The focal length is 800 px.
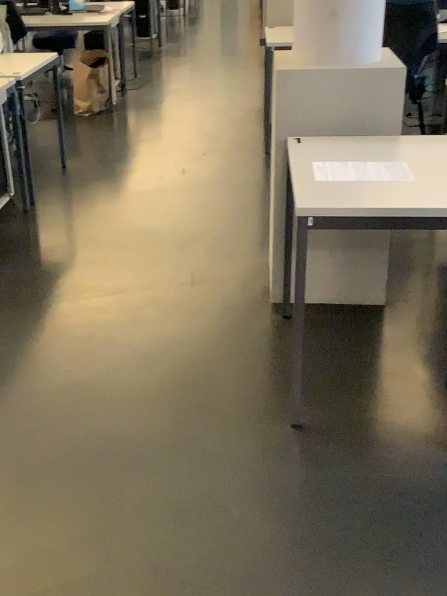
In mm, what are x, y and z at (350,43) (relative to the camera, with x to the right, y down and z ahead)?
(478, -956, 3018)

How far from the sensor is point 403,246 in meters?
3.83

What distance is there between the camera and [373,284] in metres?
3.45

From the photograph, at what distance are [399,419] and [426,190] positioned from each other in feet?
2.44

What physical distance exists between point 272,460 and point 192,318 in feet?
3.19

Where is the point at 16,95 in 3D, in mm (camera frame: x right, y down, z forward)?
(-1171, -1141, 4449)

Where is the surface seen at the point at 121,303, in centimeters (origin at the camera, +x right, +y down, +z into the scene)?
(-43, 2, 338)

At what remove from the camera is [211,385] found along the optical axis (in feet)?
9.17

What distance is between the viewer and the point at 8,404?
2.68m

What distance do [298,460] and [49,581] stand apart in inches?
31.9

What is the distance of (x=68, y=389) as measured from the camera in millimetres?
2775

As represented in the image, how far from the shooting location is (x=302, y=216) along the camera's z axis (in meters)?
2.30

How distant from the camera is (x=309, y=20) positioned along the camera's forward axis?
301 centimetres

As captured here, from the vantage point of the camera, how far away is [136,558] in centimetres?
204

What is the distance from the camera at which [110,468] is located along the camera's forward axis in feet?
7.79
